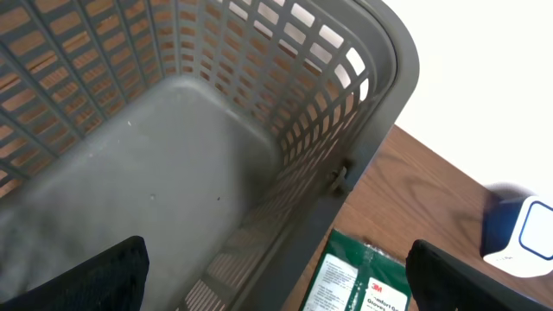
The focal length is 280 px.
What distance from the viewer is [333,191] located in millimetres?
168

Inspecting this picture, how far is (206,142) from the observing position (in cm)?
44.0

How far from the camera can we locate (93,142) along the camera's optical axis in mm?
389

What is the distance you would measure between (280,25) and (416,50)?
14.3 cm

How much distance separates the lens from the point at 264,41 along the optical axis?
13.00 inches

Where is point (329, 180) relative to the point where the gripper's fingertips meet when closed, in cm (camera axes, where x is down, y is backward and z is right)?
(-1.8, -7.8, 3.2)

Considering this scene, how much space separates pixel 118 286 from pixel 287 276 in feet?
0.280

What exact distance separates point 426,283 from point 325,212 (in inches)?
3.19

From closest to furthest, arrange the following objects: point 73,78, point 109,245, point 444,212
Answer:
1. point 73,78
2. point 109,245
3. point 444,212

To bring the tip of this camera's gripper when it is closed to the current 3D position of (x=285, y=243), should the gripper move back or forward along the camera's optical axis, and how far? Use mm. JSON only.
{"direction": "forward", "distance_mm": 61}

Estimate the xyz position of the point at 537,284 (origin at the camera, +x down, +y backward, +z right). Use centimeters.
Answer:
(23.7, -51.1, 47.4)

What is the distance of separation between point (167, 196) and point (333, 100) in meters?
0.264

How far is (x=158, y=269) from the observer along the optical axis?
361 millimetres

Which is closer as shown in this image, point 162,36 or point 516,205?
point 162,36

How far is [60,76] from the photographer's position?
11.23 inches

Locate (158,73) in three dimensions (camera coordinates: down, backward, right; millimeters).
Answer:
(-124, -423, -182)

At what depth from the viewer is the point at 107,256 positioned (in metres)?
0.076

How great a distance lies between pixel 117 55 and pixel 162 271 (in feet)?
0.901

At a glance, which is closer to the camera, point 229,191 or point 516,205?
point 229,191

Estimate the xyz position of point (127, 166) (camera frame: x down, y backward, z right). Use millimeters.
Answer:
(15, -397, -215)

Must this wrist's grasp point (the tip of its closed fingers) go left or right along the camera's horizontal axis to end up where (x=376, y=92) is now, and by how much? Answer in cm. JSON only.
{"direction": "right", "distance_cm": 8.0}

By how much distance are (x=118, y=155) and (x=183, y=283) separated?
201 mm

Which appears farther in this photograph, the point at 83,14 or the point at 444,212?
the point at 444,212

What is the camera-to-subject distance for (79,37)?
0.904 ft

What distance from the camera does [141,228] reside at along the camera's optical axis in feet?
1.223

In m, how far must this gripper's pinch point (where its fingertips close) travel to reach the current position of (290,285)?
0.058

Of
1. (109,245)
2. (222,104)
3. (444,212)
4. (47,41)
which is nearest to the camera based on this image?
(47,41)
